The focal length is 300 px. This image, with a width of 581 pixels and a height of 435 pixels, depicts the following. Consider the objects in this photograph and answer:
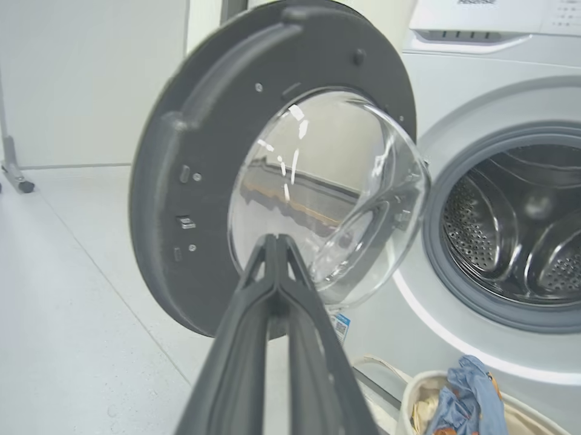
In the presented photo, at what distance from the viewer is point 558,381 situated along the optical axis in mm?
474

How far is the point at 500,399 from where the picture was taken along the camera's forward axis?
0.49 metres

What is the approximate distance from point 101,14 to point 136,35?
187 millimetres

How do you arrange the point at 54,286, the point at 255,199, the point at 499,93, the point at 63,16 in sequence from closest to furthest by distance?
1. the point at 255,199
2. the point at 499,93
3. the point at 54,286
4. the point at 63,16

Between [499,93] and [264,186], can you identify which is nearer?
[264,186]

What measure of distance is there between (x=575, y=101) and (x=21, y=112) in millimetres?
1947

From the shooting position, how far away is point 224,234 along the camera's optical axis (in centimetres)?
31.7

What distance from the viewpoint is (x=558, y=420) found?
1.575 feet

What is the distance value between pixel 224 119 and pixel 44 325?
0.85m

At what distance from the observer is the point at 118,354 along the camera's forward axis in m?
0.72

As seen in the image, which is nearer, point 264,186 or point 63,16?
point 264,186

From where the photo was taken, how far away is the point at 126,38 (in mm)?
1516

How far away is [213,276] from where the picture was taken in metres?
0.33

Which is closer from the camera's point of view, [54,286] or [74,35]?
[54,286]

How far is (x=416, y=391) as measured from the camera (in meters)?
0.53

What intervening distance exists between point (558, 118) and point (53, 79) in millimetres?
1880

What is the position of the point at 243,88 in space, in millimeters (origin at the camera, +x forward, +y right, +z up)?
(267, -43, 117)

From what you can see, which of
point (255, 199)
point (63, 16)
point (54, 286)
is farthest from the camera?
point (63, 16)

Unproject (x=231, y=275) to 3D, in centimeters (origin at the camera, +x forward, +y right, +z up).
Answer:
(34.6, -6.8, -6.7)

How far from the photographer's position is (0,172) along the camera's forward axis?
136.8 cm

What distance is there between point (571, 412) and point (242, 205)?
62.3cm

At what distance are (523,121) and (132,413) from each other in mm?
894

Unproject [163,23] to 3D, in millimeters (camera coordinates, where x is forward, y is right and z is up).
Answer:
(1619, -719, 1105)
